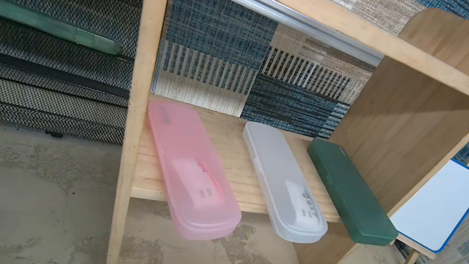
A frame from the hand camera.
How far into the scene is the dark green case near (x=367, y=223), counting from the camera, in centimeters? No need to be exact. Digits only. 36
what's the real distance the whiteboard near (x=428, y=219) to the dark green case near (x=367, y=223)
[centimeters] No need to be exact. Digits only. 40
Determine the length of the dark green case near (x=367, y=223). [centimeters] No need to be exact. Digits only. 20
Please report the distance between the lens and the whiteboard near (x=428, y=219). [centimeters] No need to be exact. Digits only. 64
